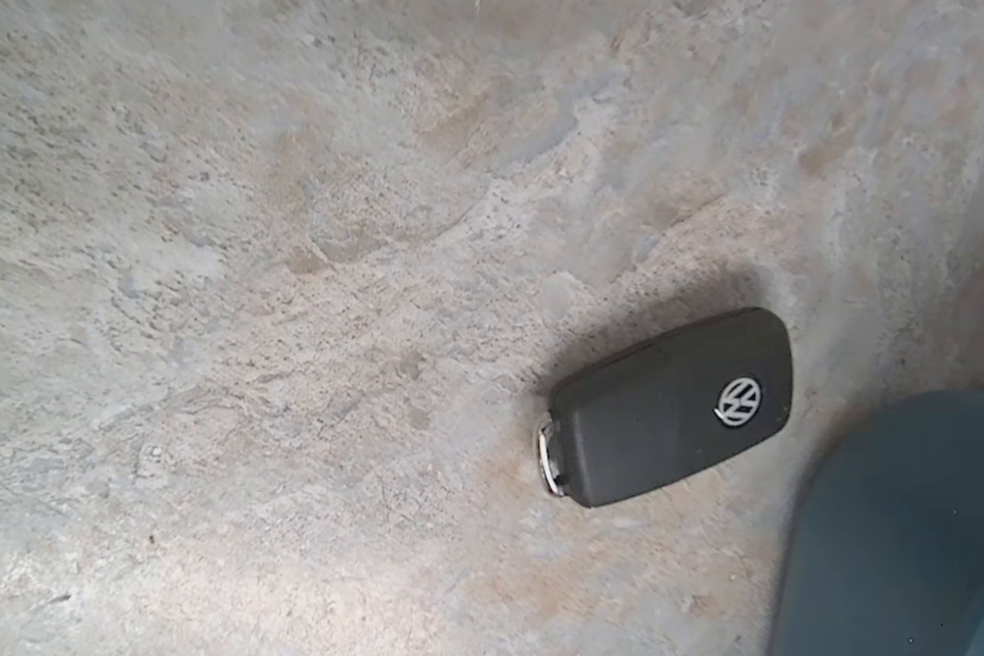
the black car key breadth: 3.4 cm
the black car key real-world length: 6.7 cm
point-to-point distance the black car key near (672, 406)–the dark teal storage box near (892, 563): 6.6 cm
